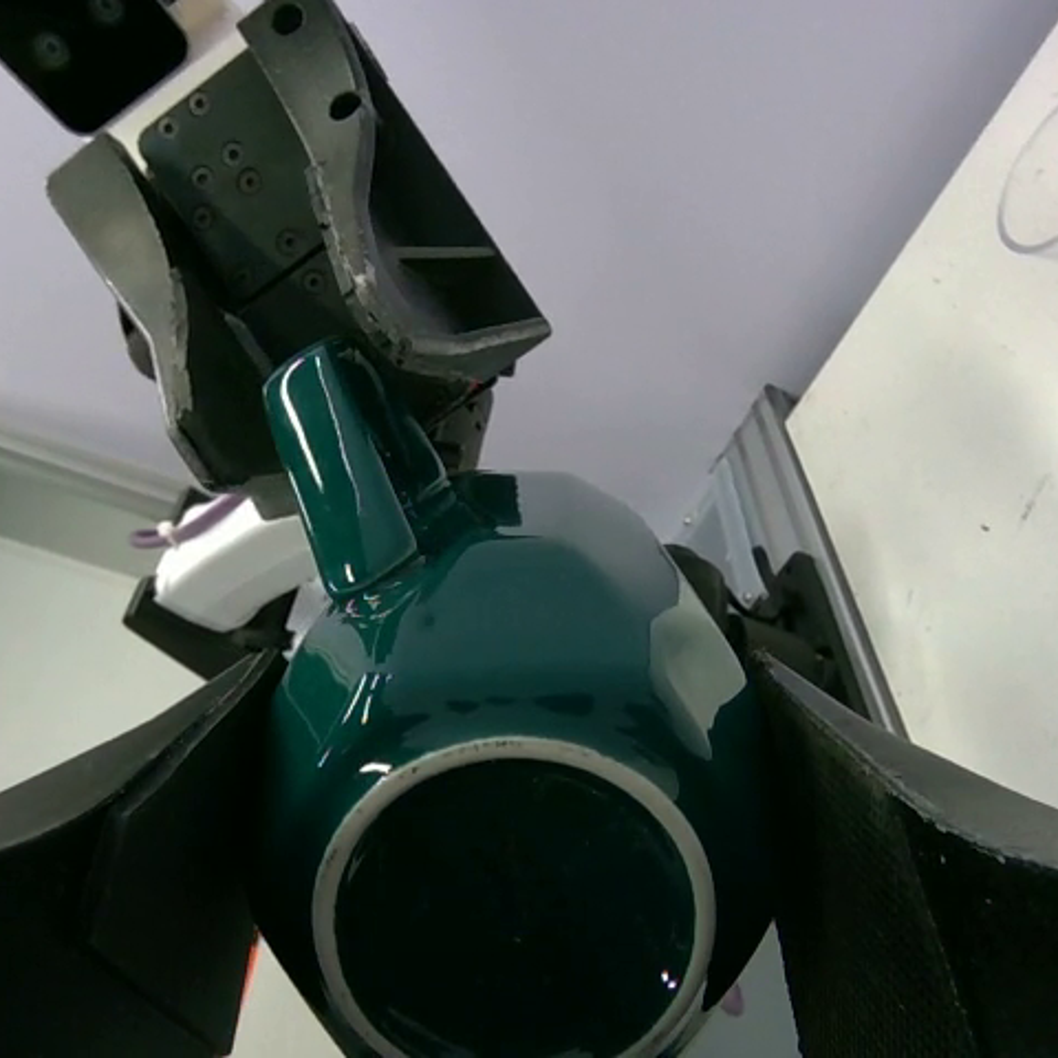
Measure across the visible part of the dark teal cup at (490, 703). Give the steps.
True size ≈ 6.5 cm
Edge pixels: (276, 698), (757, 711)
Apparent size = √((757 − 276)² + (711 − 698)²) = 481 px
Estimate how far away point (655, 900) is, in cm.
9.8
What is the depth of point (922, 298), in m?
0.56
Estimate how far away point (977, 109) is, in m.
0.58
